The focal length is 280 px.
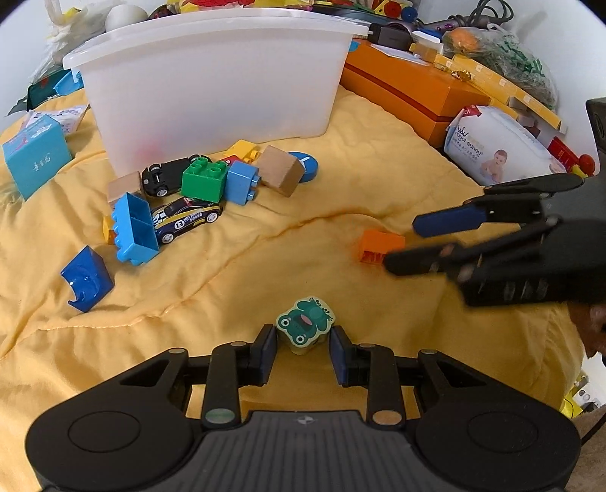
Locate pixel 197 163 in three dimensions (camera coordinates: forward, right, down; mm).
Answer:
(191, -79, -80)

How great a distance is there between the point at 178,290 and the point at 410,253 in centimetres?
14.2

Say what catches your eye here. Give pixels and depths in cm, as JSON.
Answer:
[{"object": "green frog block", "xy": [305, 324], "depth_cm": 14.9}, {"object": "green brick", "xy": [204, 180], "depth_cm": 18.6}, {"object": "wipes pack", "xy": [496, 151], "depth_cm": 26.2}, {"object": "white bin", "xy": [212, 76], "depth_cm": 18.2}, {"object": "orange box", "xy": [416, 87], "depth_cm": 29.7}, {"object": "yellow cloth", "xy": [235, 273], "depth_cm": 17.9}]

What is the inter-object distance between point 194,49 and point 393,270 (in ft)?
0.710

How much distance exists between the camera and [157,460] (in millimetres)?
42

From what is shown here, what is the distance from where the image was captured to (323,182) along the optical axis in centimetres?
24.1

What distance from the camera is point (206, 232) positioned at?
0.196 m

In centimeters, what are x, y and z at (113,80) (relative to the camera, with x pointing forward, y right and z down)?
(14.0, -14.2, -14.3)

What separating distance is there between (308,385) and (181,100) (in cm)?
23.2

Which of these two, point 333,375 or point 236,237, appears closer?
point 333,375

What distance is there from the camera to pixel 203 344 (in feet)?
0.495

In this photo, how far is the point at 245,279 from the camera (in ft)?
0.582

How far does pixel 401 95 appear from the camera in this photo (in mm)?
325

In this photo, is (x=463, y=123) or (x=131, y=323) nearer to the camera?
(x=131, y=323)

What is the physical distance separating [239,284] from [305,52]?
0.676 ft

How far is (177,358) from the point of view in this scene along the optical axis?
0.287 feet

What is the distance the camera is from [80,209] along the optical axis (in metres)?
0.187
